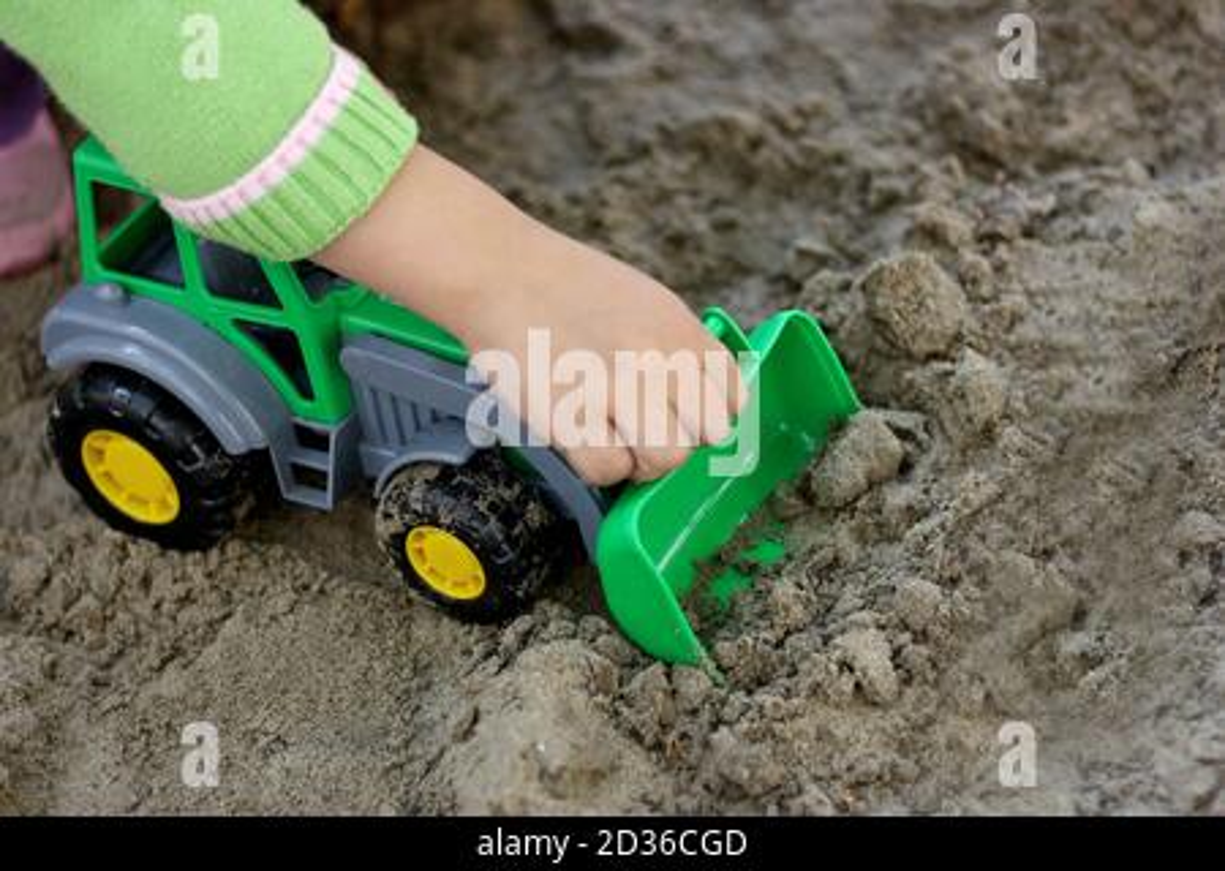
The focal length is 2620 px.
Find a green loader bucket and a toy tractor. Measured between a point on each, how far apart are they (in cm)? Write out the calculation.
Green loader bucket: at (720, 483), depth ≈ 77.9 cm
Toy tractor: at (382, 420), depth ≈ 78.3 cm
Gap across the image ≈ 10.2 cm
Depth gap = 78.3 - 77.9 = 0.4 cm
Total distance = sqrt(gap across the image^2 + depth gap^2) = sqrt(10.2^2 + 0.4^2) = 10.2 cm
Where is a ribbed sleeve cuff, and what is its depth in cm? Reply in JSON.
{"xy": [311, 172], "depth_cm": 71.5}
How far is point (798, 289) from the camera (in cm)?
88.7
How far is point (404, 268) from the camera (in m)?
0.733
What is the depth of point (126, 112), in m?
0.717
